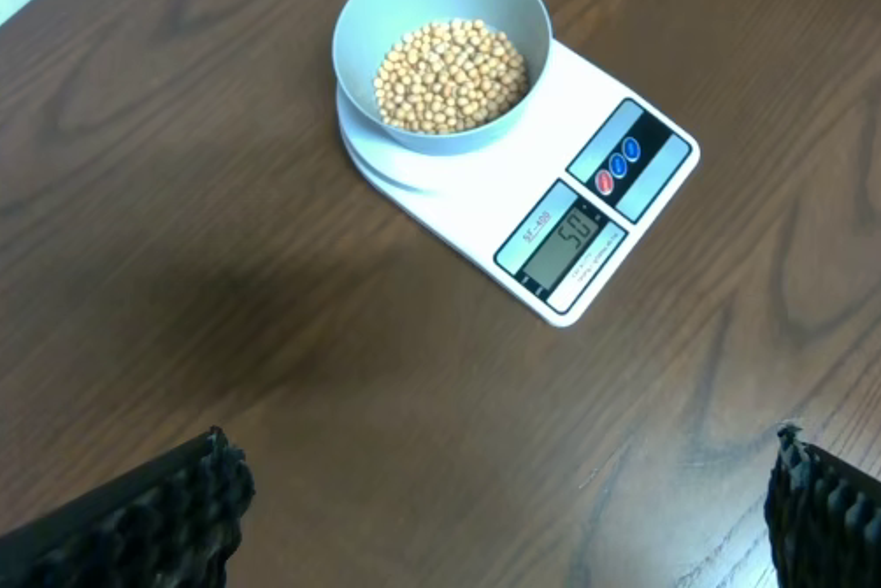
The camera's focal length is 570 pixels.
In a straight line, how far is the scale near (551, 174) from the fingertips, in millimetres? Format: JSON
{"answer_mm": 275}
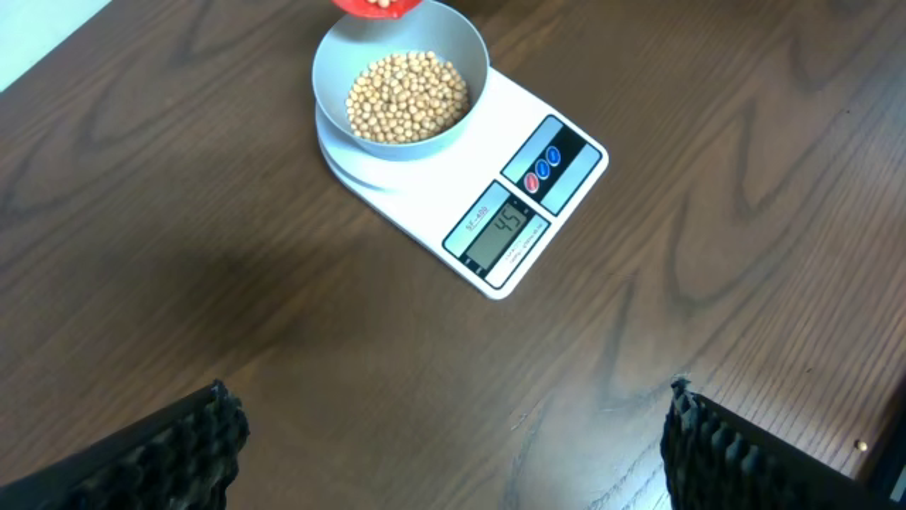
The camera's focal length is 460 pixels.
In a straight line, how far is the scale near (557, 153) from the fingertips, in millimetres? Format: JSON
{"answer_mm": 299}
